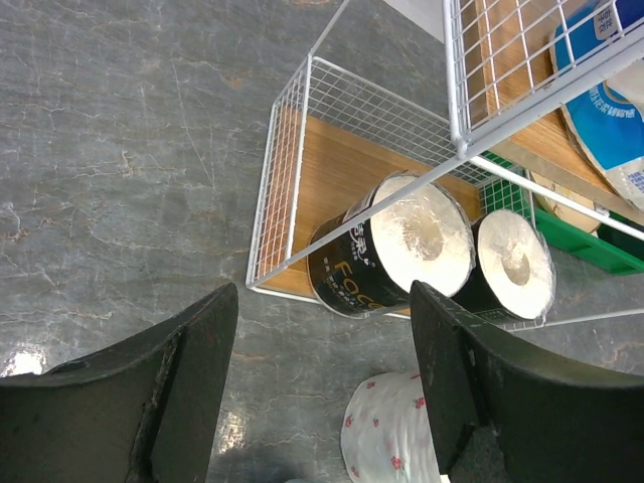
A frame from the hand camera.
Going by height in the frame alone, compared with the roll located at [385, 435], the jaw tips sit higher.
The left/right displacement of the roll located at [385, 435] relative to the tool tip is 1.8 inches right.
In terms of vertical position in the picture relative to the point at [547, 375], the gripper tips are further up.
